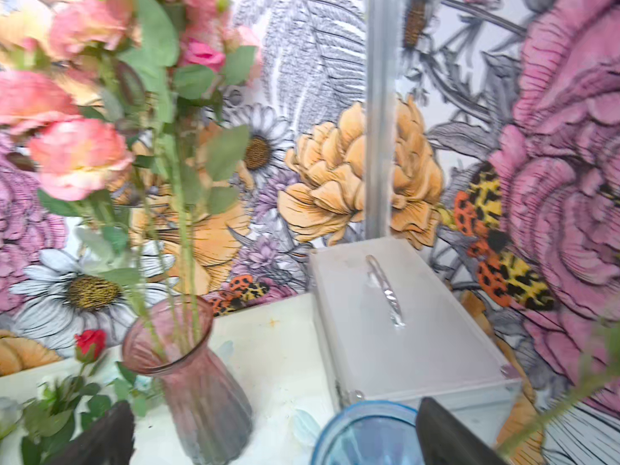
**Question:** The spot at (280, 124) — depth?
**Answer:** approximately 0.477 meters

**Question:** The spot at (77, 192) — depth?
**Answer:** approximately 0.216 meters

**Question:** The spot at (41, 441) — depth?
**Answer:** approximately 0.373 meters

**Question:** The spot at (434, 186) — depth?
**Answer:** approximately 0.441 meters

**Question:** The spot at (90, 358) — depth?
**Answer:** approximately 0.495 meters

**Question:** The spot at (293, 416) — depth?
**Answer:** approximately 0.415 meters

